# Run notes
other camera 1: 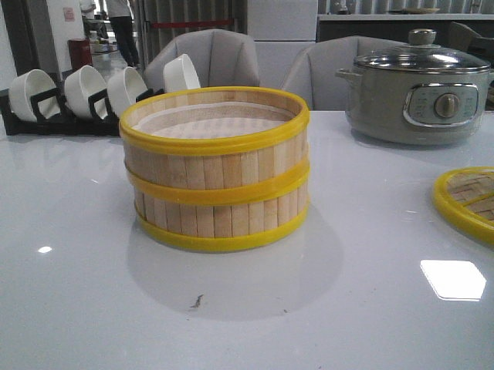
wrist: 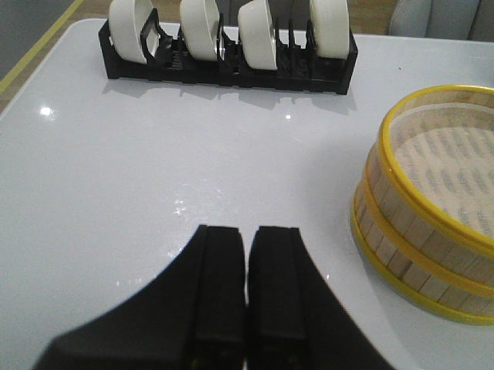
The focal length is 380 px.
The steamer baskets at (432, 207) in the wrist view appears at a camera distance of thirty centimetres.
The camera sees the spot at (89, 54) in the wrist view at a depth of sixty-nine centimetres.
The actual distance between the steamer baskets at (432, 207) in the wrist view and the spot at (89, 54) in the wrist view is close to sixty-two centimetres.
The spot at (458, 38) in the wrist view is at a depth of ninety-seven centimetres.
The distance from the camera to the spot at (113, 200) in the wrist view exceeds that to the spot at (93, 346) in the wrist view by forty centimetres.
